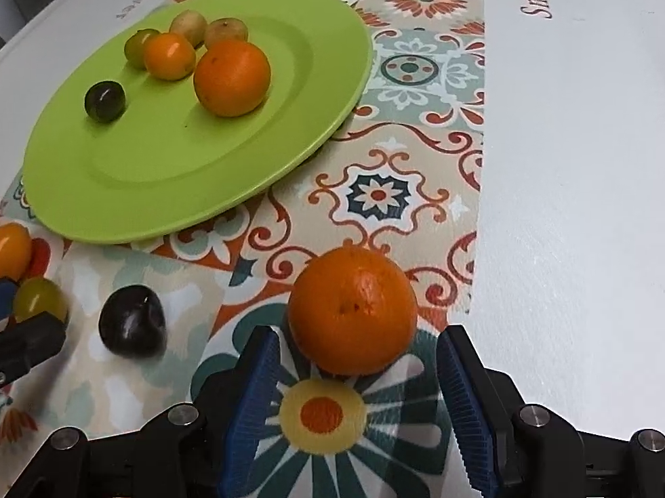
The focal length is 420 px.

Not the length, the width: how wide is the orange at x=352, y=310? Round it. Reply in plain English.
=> The orange at x=352, y=310 is approximately 4 cm in width.
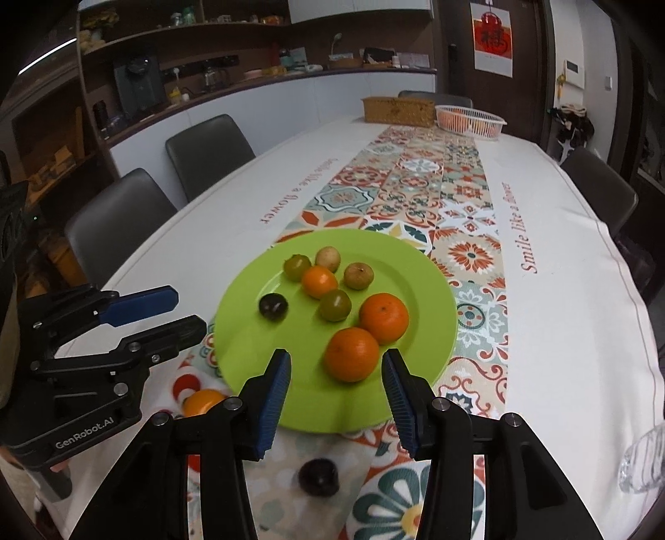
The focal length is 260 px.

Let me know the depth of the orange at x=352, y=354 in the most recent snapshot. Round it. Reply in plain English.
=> The distance between the lens and the orange at x=352, y=354 in the most recent snapshot is 17 cm.
